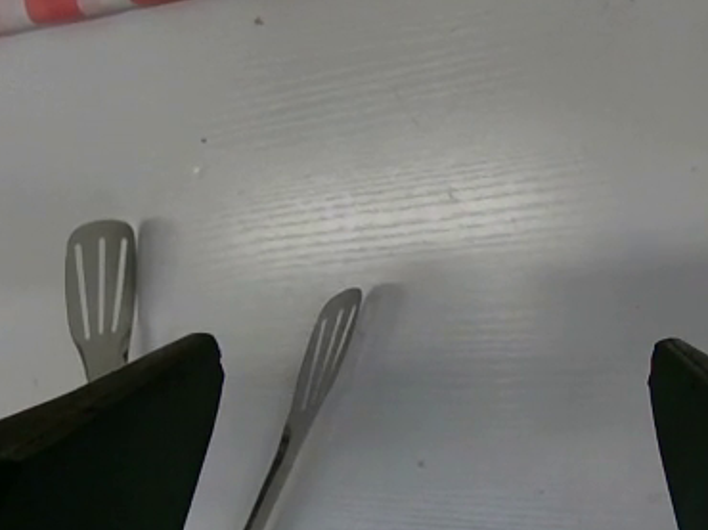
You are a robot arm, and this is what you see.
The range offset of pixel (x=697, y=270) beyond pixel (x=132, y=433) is 15.4 centimetres.
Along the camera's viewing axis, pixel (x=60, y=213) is 39.2 centimetres out.
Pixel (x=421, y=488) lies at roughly 32.8 centimetres from the camera.
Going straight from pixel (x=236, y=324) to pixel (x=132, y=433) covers 23.9 centimetres.
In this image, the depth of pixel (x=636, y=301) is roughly 28.4 centimetres.
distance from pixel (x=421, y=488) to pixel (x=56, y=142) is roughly 24.3 centimetres
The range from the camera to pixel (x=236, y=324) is 35.8 centimetres.
